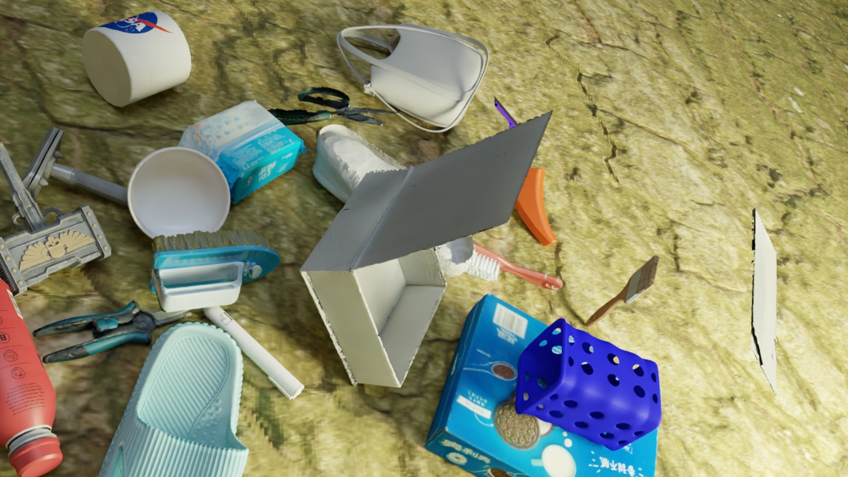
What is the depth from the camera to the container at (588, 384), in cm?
71.6
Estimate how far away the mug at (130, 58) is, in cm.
85.9
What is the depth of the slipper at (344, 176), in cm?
86.1
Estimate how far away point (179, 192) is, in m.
0.726
